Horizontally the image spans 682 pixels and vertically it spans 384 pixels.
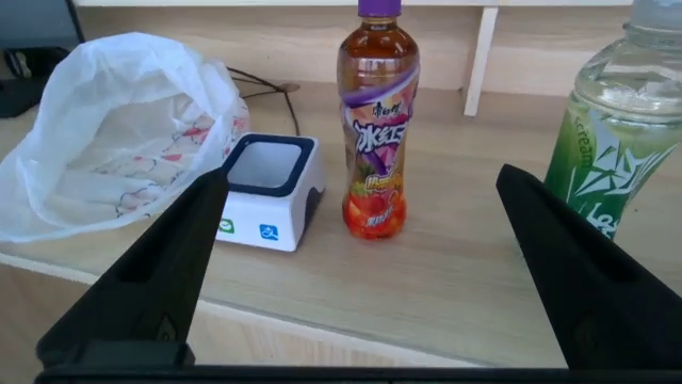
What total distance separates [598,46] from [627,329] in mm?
618

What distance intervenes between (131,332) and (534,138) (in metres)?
0.53

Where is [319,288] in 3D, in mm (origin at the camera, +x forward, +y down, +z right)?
(311, 87, -17)

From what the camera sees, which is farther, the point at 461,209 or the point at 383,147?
the point at 461,209

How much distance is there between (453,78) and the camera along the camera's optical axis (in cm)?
61.9

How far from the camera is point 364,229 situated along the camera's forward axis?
339 millimetres

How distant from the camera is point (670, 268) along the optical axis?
11.91 inches

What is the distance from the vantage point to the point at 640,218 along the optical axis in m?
0.35

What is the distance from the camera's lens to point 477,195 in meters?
0.39

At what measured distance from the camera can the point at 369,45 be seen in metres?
0.25

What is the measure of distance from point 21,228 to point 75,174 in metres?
0.11

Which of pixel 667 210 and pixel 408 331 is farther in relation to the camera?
pixel 667 210

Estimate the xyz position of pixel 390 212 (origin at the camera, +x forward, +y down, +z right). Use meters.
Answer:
(0.328, 0.020, 0.049)

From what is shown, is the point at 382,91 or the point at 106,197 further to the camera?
the point at 106,197

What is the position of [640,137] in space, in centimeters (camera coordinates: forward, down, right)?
(19.8, -3.1, 17.4)

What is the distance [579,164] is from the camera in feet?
0.76

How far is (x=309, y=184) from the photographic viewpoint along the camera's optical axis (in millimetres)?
361

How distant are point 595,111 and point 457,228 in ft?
0.57

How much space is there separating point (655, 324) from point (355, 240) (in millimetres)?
291

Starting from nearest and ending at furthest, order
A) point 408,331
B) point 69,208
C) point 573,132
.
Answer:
1. point 573,132
2. point 408,331
3. point 69,208

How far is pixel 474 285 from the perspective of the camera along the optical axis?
30.2cm

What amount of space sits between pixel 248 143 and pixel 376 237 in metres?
0.17

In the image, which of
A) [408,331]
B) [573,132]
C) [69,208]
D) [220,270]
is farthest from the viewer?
[69,208]
